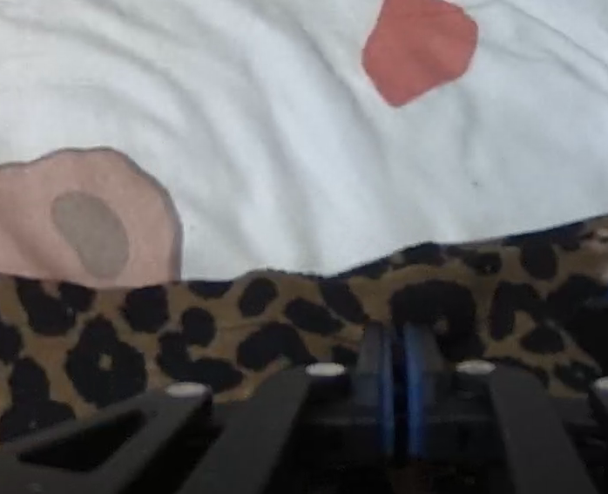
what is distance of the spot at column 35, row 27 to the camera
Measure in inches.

roughly 10 inches

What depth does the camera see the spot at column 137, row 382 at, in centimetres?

roughly 15 centimetres

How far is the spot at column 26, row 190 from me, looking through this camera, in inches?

roughly 8 inches

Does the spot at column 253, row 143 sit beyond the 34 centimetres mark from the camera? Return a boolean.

false

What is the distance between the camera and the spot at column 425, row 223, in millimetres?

roughly 210 millimetres

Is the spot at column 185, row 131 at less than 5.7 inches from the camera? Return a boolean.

false

